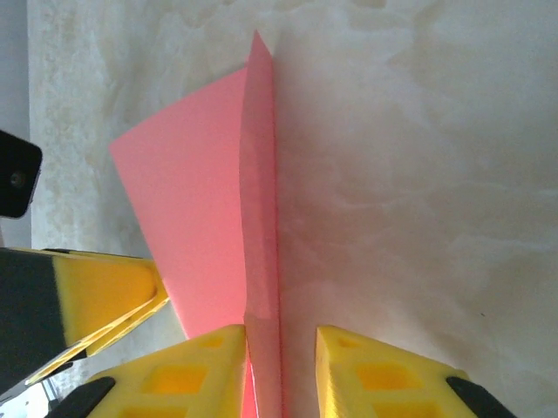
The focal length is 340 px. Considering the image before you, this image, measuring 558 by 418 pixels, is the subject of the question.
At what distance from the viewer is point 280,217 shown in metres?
0.138

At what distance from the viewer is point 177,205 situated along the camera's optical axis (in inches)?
7.24

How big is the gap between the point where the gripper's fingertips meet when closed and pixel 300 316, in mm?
41

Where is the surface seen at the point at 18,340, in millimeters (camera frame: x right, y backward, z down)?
(-98, -127, 48)

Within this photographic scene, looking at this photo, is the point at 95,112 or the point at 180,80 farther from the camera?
the point at 95,112

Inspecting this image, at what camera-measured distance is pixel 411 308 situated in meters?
0.101

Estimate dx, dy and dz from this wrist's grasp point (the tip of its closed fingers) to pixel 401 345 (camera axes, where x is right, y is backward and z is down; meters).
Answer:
(0.037, -0.011, 0.005)

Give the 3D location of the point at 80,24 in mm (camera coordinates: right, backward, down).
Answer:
(-183, -313, -174)

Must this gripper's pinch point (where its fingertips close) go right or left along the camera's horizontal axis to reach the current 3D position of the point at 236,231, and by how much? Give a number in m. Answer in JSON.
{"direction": "left", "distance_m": 0.019}

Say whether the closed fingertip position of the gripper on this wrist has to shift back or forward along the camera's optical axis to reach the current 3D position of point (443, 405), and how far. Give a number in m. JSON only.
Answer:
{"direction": "back", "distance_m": 0.037}

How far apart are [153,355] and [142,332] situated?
191mm

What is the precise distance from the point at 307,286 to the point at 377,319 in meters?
0.030

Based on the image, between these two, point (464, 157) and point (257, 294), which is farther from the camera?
point (257, 294)

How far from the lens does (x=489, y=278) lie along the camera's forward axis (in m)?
0.086

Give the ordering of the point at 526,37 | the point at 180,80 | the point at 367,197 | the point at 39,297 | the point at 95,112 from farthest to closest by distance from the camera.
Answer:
the point at 95,112, the point at 180,80, the point at 39,297, the point at 367,197, the point at 526,37

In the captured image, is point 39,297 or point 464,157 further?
point 39,297

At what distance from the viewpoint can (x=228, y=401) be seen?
6.9 cm

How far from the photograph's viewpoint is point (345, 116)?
115 mm

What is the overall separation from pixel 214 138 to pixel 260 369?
10.5cm

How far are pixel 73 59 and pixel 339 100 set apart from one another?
0.330m

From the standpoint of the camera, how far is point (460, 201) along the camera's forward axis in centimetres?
9.0

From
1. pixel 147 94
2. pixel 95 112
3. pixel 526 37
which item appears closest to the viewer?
pixel 526 37

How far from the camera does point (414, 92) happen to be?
9.8 centimetres

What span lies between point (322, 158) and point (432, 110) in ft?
0.132

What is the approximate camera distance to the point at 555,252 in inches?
3.02

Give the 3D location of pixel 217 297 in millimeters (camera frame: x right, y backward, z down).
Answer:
(-29, -159, 39)

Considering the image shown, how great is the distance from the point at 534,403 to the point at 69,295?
0.151 meters
